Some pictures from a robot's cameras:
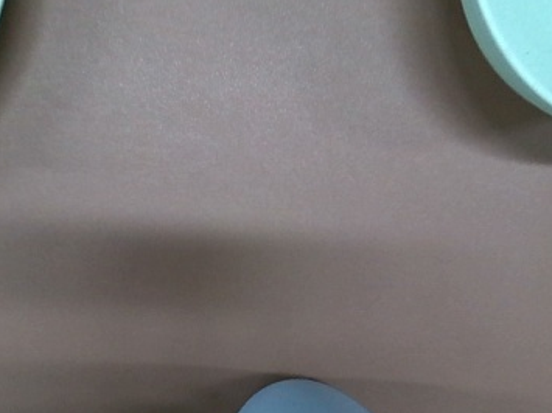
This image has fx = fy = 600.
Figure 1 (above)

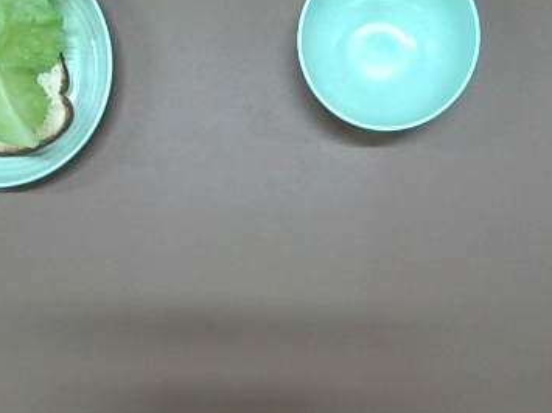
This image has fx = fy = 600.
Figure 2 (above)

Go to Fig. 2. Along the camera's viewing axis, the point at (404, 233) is 517 millimeters out.
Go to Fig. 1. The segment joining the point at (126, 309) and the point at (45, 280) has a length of 35 millimeters.
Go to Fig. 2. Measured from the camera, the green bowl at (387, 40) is 503 millimeters away.
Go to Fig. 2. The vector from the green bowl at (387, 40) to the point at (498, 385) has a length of 309 millimeters.
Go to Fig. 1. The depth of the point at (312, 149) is 246 millimeters.
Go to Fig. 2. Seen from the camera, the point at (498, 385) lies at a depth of 521 millimeters.
